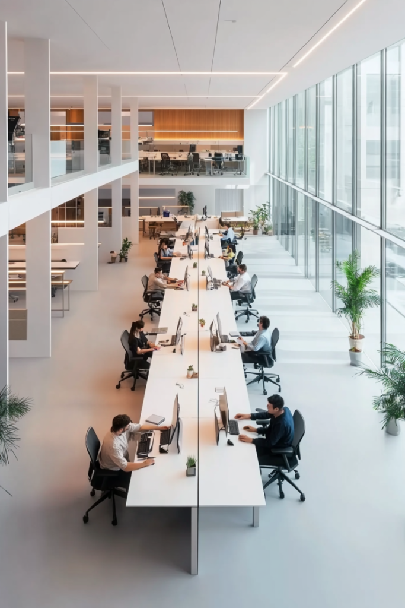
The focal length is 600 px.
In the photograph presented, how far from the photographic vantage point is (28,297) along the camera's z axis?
966 cm

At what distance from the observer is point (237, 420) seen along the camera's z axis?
5.98 metres

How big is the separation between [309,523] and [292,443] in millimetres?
763

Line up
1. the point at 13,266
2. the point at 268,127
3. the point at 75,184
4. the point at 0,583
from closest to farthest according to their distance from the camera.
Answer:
the point at 0,583 < the point at 75,184 < the point at 13,266 < the point at 268,127

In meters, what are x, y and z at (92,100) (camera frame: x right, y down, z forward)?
(-2.39, -4.41, 13.04)

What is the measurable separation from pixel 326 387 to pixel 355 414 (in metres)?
0.91

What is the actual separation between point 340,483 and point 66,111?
22984 millimetres

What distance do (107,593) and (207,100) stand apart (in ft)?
56.5

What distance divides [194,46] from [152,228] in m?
15.9

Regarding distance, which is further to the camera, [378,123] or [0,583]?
[378,123]

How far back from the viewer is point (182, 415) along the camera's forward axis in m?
6.07

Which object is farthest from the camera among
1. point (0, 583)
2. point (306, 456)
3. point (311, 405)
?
point (311, 405)

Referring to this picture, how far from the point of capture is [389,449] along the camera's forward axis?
22.1 feet

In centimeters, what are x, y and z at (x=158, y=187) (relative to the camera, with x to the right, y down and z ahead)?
(-193, -510, 2641)

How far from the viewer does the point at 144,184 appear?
2239cm

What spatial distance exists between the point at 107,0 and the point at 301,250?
11.9 meters

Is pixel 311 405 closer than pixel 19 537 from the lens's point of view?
No

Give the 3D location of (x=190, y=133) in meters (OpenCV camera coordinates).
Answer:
(-0.54, -7.37, 26.08)

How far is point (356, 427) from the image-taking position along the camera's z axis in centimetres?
728

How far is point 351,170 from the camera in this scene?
34.9ft

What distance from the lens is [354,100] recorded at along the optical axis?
10.2 metres

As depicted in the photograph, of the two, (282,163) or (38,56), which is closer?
(38,56)

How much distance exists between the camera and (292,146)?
746 inches
